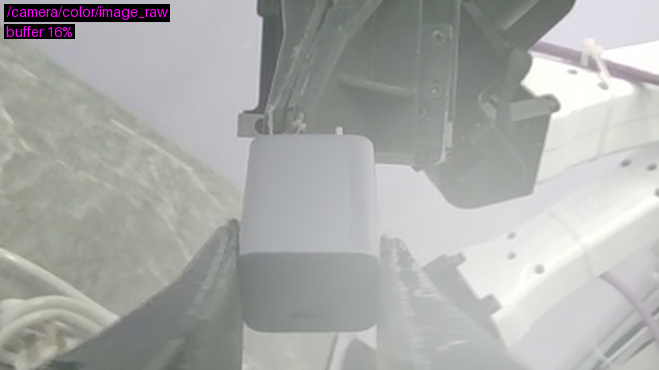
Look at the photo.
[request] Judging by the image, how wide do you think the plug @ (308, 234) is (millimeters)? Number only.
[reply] 26
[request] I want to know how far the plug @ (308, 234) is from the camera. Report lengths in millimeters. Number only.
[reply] 129
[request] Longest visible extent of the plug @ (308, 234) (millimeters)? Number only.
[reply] 41
